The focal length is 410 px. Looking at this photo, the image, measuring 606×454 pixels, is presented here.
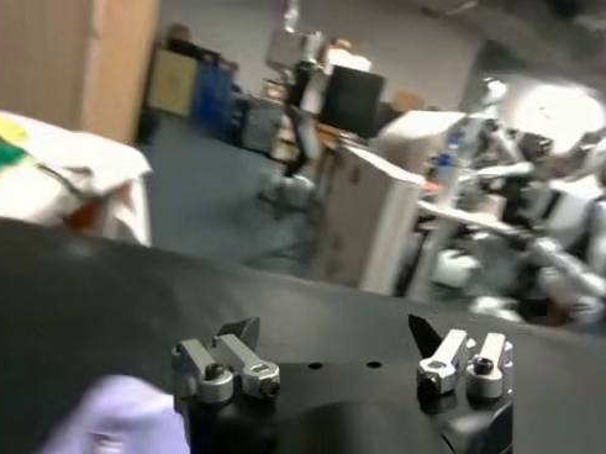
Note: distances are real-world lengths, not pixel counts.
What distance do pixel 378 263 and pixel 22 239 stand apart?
106.9 cm

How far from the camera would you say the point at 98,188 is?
0.815 m

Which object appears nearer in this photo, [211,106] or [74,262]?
[74,262]

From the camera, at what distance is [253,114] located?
6.193 m

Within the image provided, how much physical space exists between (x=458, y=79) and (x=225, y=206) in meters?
5.241

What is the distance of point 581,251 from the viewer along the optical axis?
187.9 centimetres

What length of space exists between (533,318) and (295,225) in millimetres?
1977

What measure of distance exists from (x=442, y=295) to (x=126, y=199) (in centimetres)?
233.7

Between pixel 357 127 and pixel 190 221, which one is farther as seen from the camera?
pixel 190 221

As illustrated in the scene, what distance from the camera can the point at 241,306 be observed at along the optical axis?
0.482 meters

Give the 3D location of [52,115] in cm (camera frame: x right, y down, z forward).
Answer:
(-113.0, -50.4, 187.1)

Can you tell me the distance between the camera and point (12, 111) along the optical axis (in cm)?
186.2

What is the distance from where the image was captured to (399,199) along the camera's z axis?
4.300 feet

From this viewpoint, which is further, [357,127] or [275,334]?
[357,127]

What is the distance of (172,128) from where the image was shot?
20.106 feet

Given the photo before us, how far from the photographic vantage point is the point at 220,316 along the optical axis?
453mm

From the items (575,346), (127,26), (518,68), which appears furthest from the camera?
(518,68)

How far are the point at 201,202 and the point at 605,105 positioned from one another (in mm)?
6946

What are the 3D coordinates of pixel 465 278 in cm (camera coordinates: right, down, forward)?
(121.5, 38.1, 296.6)

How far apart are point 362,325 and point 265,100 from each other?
5.992 metres

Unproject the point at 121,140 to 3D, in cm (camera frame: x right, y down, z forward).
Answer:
(-105.2, -50.4, 239.7)

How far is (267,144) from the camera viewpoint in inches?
248.20

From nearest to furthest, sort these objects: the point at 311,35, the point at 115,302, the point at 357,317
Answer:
the point at 115,302 → the point at 357,317 → the point at 311,35
